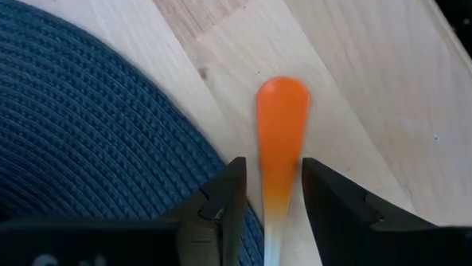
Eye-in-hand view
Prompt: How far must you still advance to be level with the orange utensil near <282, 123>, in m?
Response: 0.013 m

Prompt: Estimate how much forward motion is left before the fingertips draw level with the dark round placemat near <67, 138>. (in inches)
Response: 0.9 in

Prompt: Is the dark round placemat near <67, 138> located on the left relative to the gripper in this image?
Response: yes

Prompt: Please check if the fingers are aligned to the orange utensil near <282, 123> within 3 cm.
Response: yes

